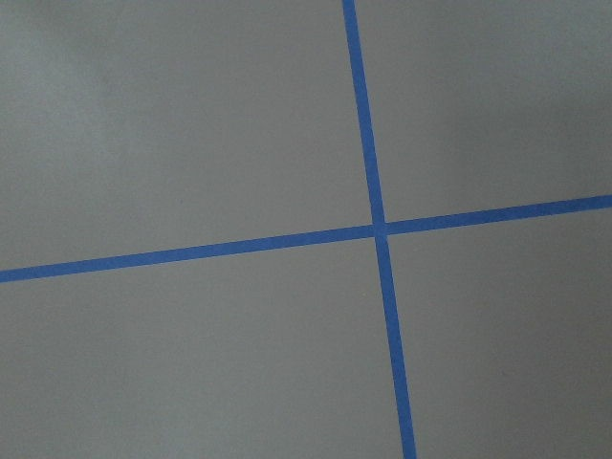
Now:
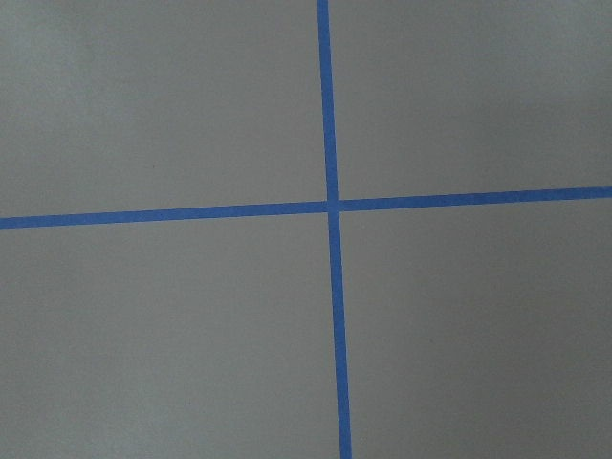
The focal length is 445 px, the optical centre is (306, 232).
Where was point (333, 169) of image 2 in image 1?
[376, 189]
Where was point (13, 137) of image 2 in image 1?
[32, 181]
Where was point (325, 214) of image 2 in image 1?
[372, 239]
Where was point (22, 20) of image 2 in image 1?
[34, 58]
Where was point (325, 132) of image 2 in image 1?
[365, 149]
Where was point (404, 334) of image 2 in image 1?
[472, 366]
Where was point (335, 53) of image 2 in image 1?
[368, 63]
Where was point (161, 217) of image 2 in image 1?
[193, 255]
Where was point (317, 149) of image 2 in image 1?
[358, 169]
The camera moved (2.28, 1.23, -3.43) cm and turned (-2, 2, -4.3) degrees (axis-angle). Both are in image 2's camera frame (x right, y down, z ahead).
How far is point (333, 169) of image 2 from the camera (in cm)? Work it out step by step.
Match in image 1: (376, 189)
Lens distortion: small
With the camera's turn undone = (376, 189) rotated by (2, -2, 4.3) degrees = (364, 178)
Disparity in x = 364 − 333 = 31 px
Pixels from centre = 364 − 306 = 58 px
Depth = (focal length × move right − pixels from centre × move ahead) ÷ disparity = (445 × 2.28 − 58 × (-3.43)) ÷ 31 = (1014.6 − (-198.94)) ÷ 31 = 1213.54 ÷ 31 = 39.1 cm
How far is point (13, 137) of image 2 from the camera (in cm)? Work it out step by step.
Match in image 1: (32, 181)
Lens distortion: small
With the camera's turn undone = (32, 181) rotated by (2, -2, 4.3) degrees = (14, 142)
Disparity in y = 142 − 137 = 5 px, too small to triangulate
Estimated depth ≈ 40.2 cm
